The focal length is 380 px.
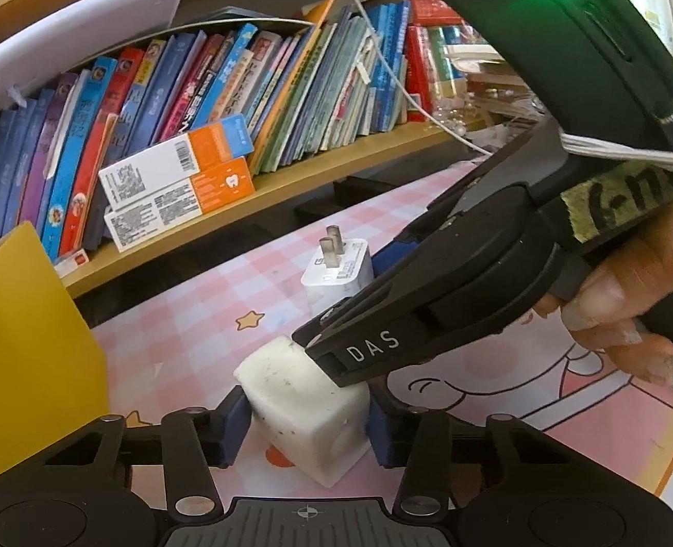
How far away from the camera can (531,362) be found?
0.169 meters

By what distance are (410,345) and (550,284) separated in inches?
1.59

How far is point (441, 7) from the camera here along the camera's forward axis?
1.614 ft

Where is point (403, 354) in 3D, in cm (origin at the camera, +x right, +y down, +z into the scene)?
(1.9, 2.2, 10.4)

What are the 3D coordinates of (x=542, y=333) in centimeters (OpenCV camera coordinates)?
(11.1, 3.0, 18.3)

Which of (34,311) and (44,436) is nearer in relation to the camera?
(44,436)

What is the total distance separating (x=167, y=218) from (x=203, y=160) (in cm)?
6.5

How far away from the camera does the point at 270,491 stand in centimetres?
14.0

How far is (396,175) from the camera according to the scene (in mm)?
584

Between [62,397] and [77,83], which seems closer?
[62,397]

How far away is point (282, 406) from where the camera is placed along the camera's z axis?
124 mm

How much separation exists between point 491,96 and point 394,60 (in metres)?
0.144

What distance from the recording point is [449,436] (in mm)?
84

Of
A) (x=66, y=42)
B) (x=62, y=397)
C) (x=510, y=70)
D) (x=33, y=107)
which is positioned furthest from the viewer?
(x=510, y=70)

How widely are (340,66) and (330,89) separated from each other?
0.115 feet

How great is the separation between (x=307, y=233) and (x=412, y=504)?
31.4 centimetres

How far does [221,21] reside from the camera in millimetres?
341

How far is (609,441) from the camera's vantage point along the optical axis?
119mm

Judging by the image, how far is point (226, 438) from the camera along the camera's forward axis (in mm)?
106

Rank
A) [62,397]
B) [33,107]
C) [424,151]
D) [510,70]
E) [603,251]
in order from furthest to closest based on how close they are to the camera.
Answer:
1. [424,151]
2. [510,70]
3. [33,107]
4. [62,397]
5. [603,251]

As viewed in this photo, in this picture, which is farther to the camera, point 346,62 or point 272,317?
point 346,62

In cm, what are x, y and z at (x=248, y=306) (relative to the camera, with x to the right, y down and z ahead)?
(-6.3, 2.3, 27.1)

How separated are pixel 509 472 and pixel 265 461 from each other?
0.391 ft
